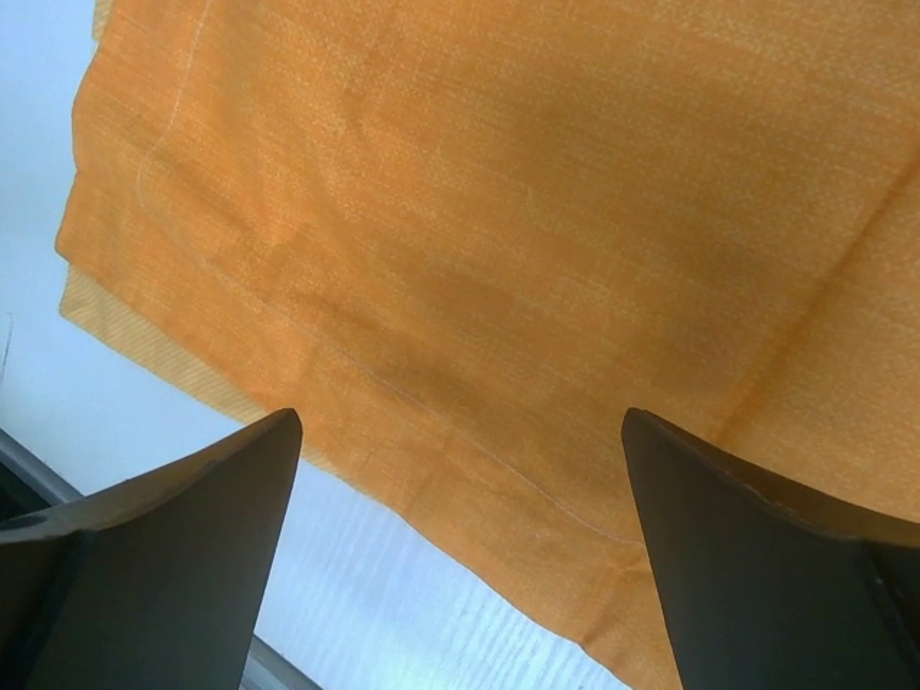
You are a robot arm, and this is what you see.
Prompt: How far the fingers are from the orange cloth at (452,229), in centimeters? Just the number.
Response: 6.7

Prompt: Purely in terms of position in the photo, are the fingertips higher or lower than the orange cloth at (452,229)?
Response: lower

